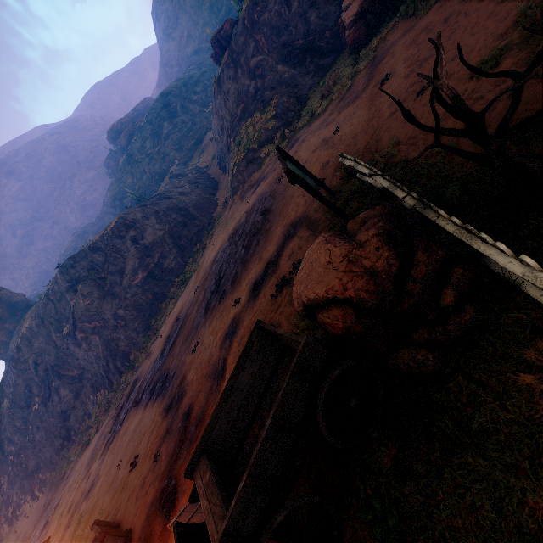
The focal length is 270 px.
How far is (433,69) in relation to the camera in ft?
10.3

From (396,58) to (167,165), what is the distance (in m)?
54.5

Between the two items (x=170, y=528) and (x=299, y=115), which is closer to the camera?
(x=170, y=528)

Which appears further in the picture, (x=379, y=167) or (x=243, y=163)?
(x=243, y=163)

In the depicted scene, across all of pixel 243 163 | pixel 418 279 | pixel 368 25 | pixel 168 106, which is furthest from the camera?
pixel 168 106

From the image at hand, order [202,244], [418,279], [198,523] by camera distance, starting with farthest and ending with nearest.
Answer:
[202,244] > [198,523] > [418,279]

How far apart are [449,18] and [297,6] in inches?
744

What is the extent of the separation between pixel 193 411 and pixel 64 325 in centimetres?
3571

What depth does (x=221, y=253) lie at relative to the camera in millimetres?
19188

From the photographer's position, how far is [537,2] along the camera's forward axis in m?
5.51

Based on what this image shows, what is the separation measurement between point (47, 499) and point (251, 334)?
4060cm

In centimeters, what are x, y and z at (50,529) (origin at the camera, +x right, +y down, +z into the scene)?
(-1627, 1902, 1998)

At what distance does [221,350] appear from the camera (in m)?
9.68

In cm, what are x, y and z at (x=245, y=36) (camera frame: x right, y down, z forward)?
(-236, -2140, 2477)

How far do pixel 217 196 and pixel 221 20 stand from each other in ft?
173

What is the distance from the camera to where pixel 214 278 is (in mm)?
17109

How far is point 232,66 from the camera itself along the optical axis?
2711 cm

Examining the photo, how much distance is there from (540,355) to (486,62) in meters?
6.53

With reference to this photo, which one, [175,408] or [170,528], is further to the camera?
[175,408]

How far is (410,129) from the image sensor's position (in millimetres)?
7043

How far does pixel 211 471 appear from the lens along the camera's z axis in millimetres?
3977

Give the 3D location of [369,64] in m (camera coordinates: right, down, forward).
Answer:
(4.60, -9.74, 12.75)

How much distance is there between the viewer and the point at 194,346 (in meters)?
12.9
